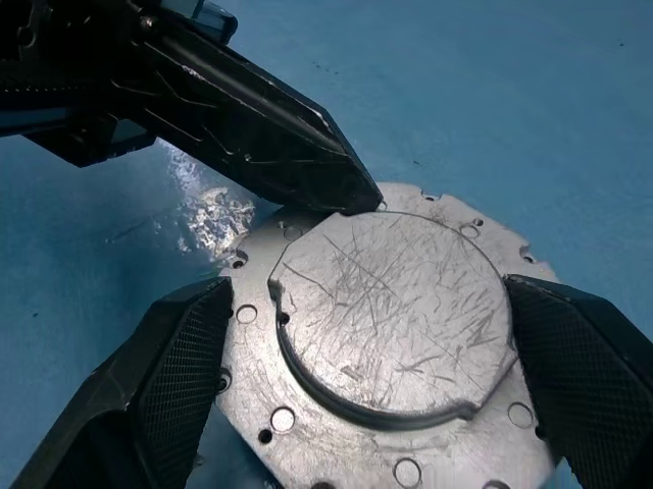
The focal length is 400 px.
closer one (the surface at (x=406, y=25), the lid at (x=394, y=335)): The lid at (x=394, y=335)
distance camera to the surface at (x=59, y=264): 0.151 meters
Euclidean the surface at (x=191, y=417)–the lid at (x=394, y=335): 0.045 meters
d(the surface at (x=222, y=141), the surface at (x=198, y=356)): 0.056 meters
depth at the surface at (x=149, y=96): 0.099 meters
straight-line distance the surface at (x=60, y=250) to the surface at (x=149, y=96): 0.090 meters
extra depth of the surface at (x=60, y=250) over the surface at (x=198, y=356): 0.077 meters
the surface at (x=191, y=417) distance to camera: 0.074 meters
